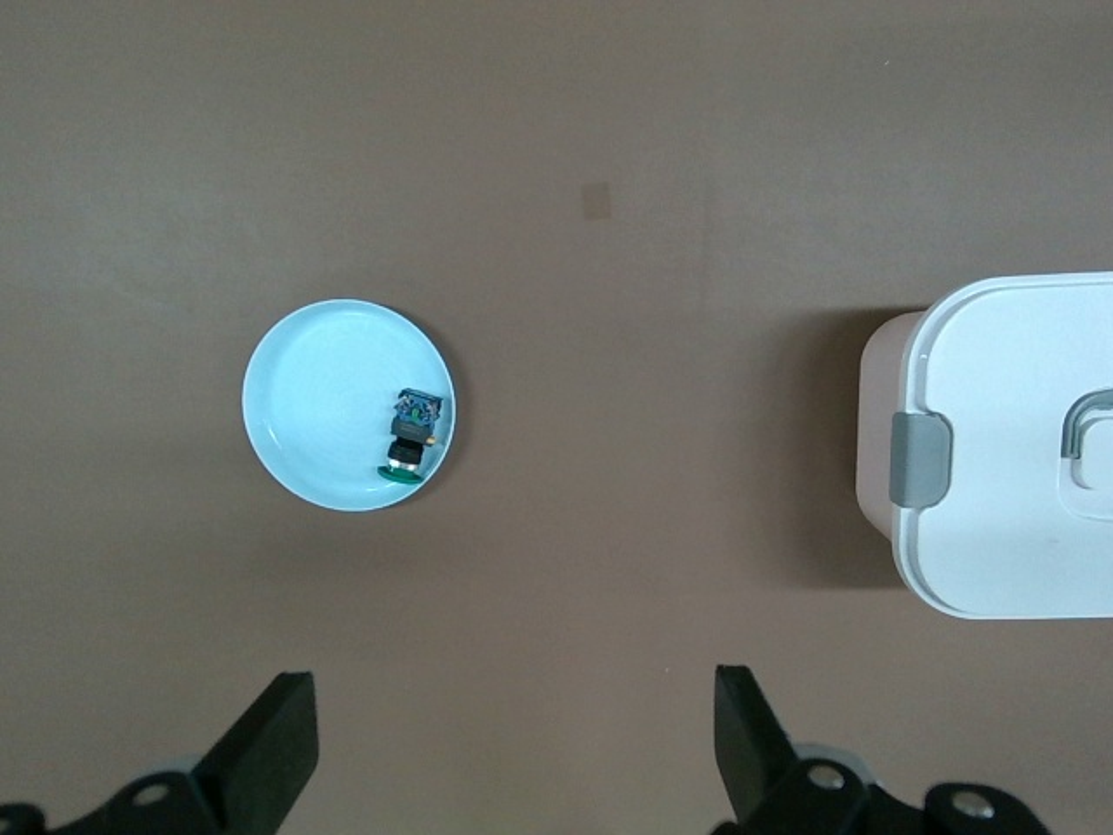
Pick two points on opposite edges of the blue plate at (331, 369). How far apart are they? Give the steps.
Real size ≈ 18.2 cm
Edges: (276, 478), (421, 333)
Size in the image = √((421 − 276)² + (478 − 333)²) = 205 px
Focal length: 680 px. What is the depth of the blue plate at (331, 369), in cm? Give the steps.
Distance from the camera = focal length × real size ÷ size in the image = 680 × 18.2 ÷ 205 = 60.4 cm
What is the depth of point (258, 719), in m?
0.126
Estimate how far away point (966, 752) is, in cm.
64.4
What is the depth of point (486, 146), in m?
0.566
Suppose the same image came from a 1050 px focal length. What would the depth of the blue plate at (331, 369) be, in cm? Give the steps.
Distance from the camera = focal length × real size ÷ size in the image = 1050 × 18.2 ÷ 205 = 93.2 cm
